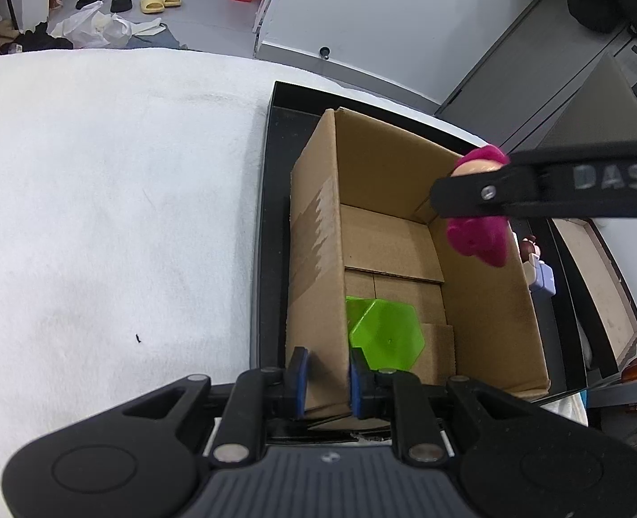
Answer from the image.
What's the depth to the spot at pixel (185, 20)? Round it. About 46 in
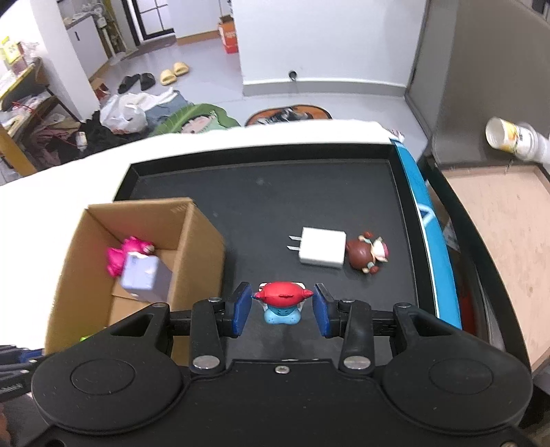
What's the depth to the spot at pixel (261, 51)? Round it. About 42 in
